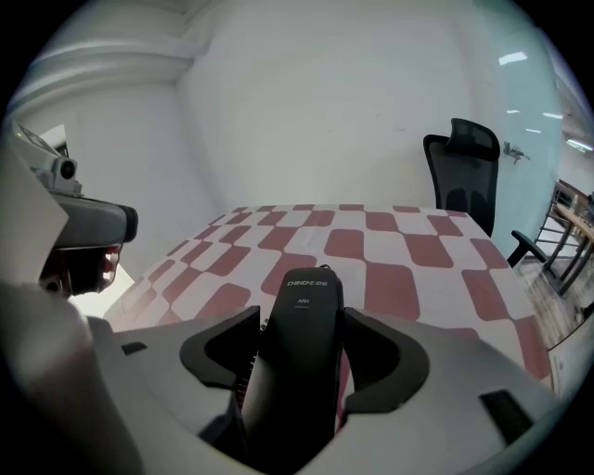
### Calculate the distance from pixel (307, 220) to the handset @ (303, 343). Measure in inches. Just the number.
10.9

### Which is nearer to the camera, would you say: the cloth @ (389, 250) or the handset @ (303, 343)?
handset

### I'd like the distance from the camera to pixel (307, 220). Measure in inches. Just the number.
13.2

